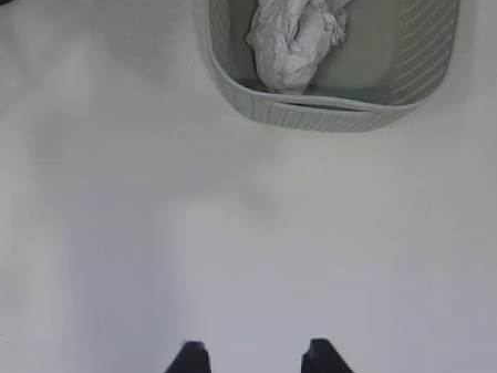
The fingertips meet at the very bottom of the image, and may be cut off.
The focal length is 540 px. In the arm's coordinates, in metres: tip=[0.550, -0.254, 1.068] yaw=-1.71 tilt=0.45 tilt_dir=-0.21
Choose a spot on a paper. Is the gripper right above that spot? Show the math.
Paper: pixel (293, 35)
Going straight down, the gripper lands at: (235, 286)
Offset right in the image: about 0.042 m
Offset up in the image: about 0.176 m
Image right, in the arm's axes = (cos(yaw), sin(yaw)) = (cos(-1.71), sin(-1.71)) = (-0.139, -0.990)
Image up, in the arm's axes = (-sin(yaw), cos(yaw)) = (0.990, -0.139)
Move = offset right * image right + offset up * image up = 0.042 * (-0.139, -0.990) + 0.176 * (0.990, -0.139) = (0.168, -0.066) m
Goal = tip + move = (0.550, -0.254) + (0.168, -0.066) = (0.718, -0.320) m
Length of the move = sqrt(0.168^2 + (-0.066)^2) = 0.180 m
Lined up (within 0.02 m)? 0.180 >= 0.02, so no
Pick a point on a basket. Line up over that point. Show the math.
Basket: pixel (285, 105)
Going straight down, the gripper lands at: (235, 286)
Offset right in the image: about 0.030 m
Offset up in the image: about 0.115 m
Image right, in the arm's axes = (cos(yaw), sin(yaw)) = (cos(-1.71), sin(-1.71)) = (-0.139, -0.990)
Image up, in the arm's axes = (-sin(yaw), cos(yaw)) = (0.990, -0.139)
Move = offset right * image right + offset up * image up = 0.030 * (-0.139, -0.990) + 0.115 * (0.990, -0.139) = (0.110, -0.046) m
Goal = tip + move = (0.550, -0.254) + (0.110, -0.046) = (0.660, -0.300) m
Length of the move = sqrt(0.110^2 + (-0.046)^2) = 0.119 m
Lined up before moving (within 0.02 m)? 0.119 >= 0.02, so no
